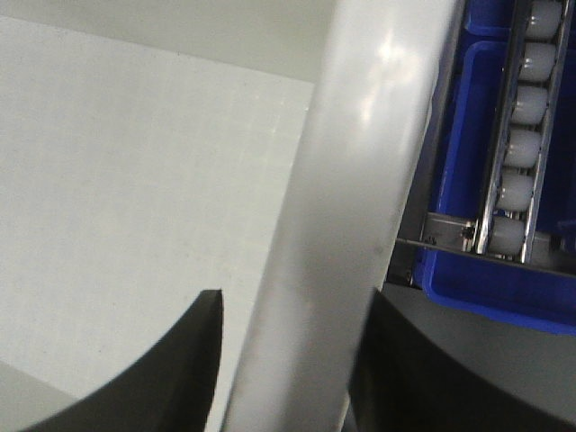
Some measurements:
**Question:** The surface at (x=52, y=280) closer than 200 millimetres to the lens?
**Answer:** no

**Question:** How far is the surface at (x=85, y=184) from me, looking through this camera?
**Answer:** 333 millimetres

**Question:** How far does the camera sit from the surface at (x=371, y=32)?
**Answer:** 75 millimetres

